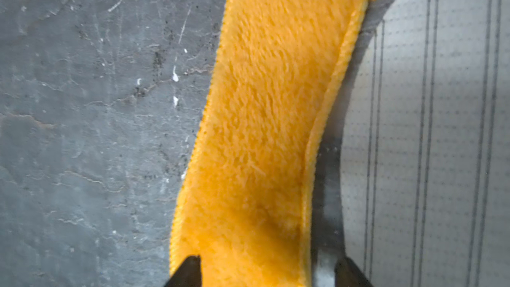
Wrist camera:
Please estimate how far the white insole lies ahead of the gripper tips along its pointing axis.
I'd say 19 millimeters.
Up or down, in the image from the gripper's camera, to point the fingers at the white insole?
Direction: up.
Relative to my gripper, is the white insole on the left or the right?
Right for the white insole.
